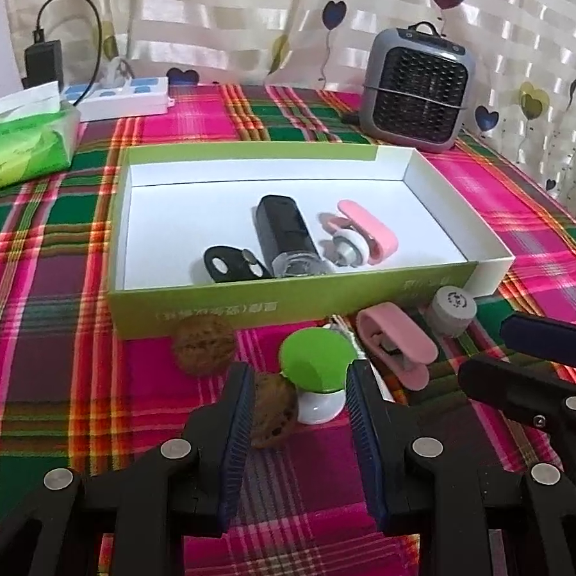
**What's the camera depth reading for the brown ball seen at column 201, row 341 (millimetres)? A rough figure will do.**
The depth is 166 millimeters.

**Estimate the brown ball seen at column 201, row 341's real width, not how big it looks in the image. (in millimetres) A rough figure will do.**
Probably around 28 millimeters.

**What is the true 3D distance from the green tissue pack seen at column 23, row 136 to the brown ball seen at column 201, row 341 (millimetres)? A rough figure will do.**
Straight line: 255 millimeters.

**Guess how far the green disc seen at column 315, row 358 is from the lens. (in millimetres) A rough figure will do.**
161 millimeters.

